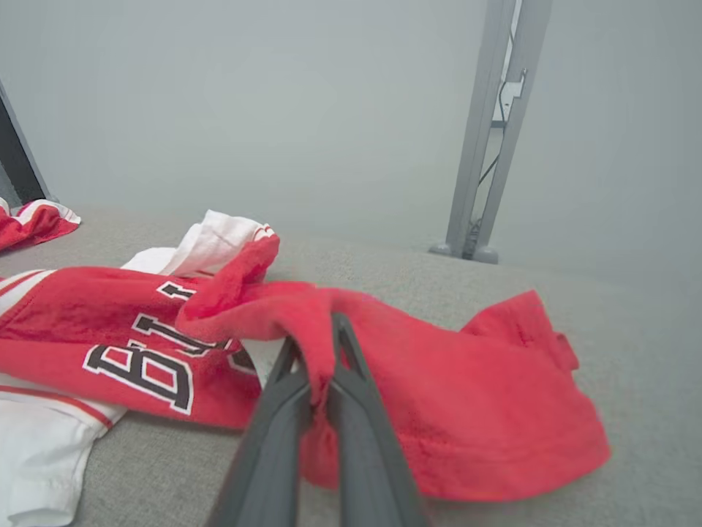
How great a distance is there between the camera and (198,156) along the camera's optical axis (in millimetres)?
682

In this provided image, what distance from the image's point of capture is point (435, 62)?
523 millimetres

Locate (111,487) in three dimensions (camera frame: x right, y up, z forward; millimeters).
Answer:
(-109, -101, 144)

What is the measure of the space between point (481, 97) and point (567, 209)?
8.27 inches

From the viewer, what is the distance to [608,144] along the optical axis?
1.706 ft

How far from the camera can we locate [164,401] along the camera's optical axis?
0.543 ft

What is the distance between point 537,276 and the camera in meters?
0.336

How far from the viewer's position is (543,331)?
20.8 centimetres

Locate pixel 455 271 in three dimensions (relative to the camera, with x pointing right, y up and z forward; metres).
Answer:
(0.093, -0.007, 0.337)

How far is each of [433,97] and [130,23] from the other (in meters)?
0.518

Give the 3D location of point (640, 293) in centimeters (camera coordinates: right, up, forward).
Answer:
(24.1, -2.6, 31.8)

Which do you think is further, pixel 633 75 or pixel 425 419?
pixel 633 75

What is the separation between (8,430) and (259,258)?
170mm

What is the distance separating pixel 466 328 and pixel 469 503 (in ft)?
0.310

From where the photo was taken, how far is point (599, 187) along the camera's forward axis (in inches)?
21.53

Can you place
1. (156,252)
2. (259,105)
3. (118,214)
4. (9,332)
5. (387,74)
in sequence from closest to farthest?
(9,332) < (156,252) < (118,214) < (387,74) < (259,105)

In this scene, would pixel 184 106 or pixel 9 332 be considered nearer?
pixel 9 332

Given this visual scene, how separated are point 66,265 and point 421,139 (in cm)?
49.3

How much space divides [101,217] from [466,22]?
0.531 meters

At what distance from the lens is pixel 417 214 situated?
63.2 centimetres

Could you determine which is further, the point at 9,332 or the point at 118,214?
the point at 118,214

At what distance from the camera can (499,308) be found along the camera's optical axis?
21.9 cm

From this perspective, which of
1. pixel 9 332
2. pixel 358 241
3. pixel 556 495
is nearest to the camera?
pixel 556 495
